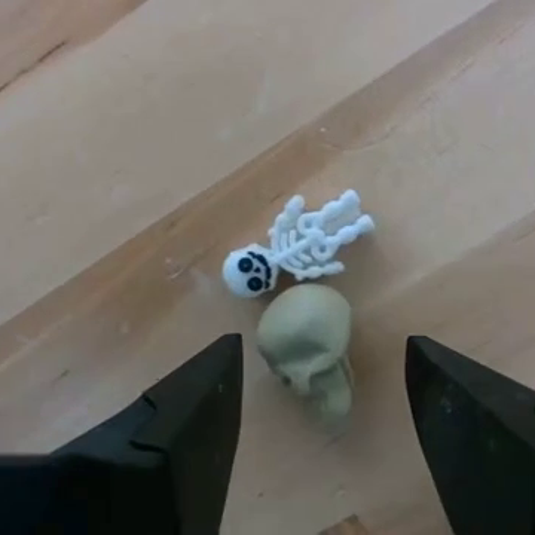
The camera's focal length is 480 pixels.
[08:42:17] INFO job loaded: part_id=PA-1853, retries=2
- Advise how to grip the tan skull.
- Close gently around its rounded cranium.
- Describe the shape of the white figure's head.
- The white figure's head is rounded, like a small ball.
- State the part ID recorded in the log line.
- The part ID recorded is PA-1853.
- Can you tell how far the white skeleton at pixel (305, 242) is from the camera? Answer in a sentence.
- The distance from the camera to the white skeleton at pixel (305, 242) is 106 mm.
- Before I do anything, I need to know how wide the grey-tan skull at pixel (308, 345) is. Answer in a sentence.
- To grasp the grey-tan skull at pixel (308, 345), the gripper must open about 18 mm.
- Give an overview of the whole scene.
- A small white toy skeleton and a tan model skull lie close together on a pale wooden surface. The dark jaws of a gripper reach in from the lower left and lower right, on either side of the skull.
